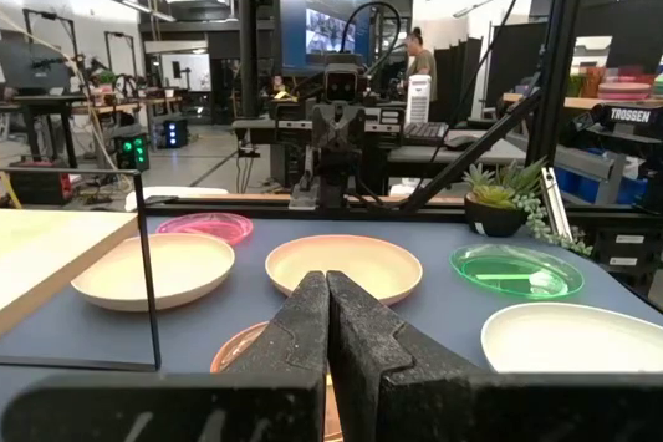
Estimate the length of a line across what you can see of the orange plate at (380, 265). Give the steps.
Physical span ≈ 19.7 cm
Edge pixels: (267, 259), (421, 275)
Apparent span = √((421 - 267)² + (275 - 259)²) = 155 px
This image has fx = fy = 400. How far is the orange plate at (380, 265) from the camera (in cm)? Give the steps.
Distance from the camera = focal length × physical span / apparent span = 400 × 19.7 / 155 = 50.8 cm
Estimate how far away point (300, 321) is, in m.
0.074
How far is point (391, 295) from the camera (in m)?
0.443
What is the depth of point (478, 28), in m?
5.047
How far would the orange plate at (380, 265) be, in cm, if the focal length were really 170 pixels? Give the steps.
Distance from the camera = focal length × physical span / apparent span = 170 × 19.7 / 155 = 21.6 cm
